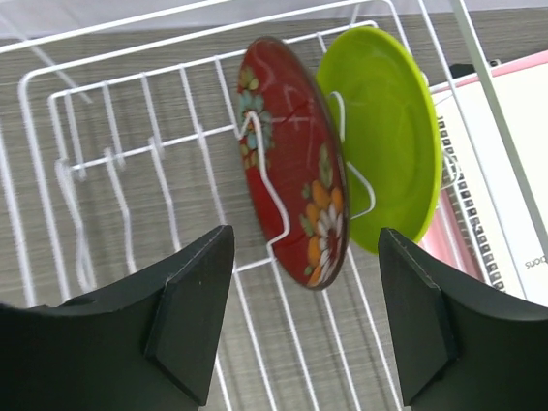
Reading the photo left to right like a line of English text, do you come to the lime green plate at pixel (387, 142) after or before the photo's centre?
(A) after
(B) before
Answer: (A)
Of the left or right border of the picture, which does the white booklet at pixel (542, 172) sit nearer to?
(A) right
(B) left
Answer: (A)
